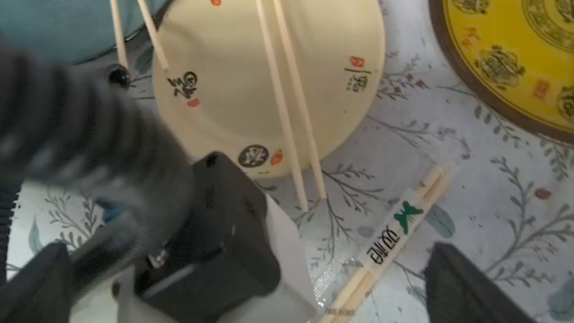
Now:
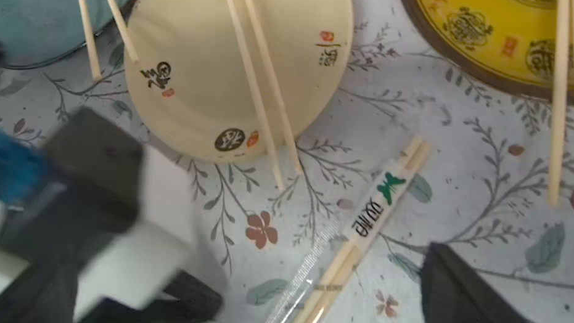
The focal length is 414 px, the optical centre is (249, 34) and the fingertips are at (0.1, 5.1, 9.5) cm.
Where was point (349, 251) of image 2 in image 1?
[362, 276]
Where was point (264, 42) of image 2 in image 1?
[293, 62]
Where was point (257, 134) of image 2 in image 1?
[281, 153]
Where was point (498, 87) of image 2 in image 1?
[527, 128]
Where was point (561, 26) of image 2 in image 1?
out of view
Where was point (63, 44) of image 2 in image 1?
[92, 44]
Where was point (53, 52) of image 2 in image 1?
[83, 52]
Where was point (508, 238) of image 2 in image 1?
[530, 282]
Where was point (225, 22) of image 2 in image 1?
[256, 38]
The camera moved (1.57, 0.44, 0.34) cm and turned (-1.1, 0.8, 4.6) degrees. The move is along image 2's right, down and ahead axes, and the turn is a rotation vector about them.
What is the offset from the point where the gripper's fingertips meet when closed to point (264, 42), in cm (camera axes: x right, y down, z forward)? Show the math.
In image 1: (293, 62)
Lens distortion: small
Corrected for the turn = (293, 62) rotated by (1.1, -0.8, -4.6) degrees = (289, 51)
Shift in x = 289 − 264 = 25 px
Pixels from centre = 289 − 249 = 40 px
Depth = (focal length × move right − pixels from centre × move ahead) / shift = (414 × 1.57 − 40 × 0.34) / 25 = (649.98 − 13.6) / 25 = 636.38 / 25 = 25.5 cm
Right of the camera = (x − centre x) × depth / focal length = (264 − 249) × 25.5 / 414 = 0.9 cm
Down from the camera = (y − centre y) × depth / focal length = (42 − 34) × 25.5 / 414 = 0.5 cm
Offset = (right, down, depth) − fingertips = (0.9, 0.5, 25.5) − (0.1, 5.1, 9.5) = (0.8, -4.6, 16.0) cm
Between the fingers? no
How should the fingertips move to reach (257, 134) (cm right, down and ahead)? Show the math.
In image 1: (281, 153)
Lens distortion: small
Corrected for the turn = (281, 153) rotated by (1.1, -0.8, -4.6) degrees = (284, 142)
Shift in x = 284 − 257 = 27 px
Pixels from centre = 284 − 249 = 35 px
Depth = (focal length × move right − pixels from centre × move ahead) / shift = (414 × 1.57 − 35 × 0.34) / 27 = (649.98 − 11.9) / 27 = 638.08 / 27 = 23.6 cm
Right of the camera ≈ 0.4 cm
Down from the camera ≈ 5.3 cm
Offset = (right, down, depth) − fingertips = (0.4, 5.3, 23.6) − (0.1, 5.1, 9.5) = (0.3, 0.2, 14.1) cm
Between the fingers? no
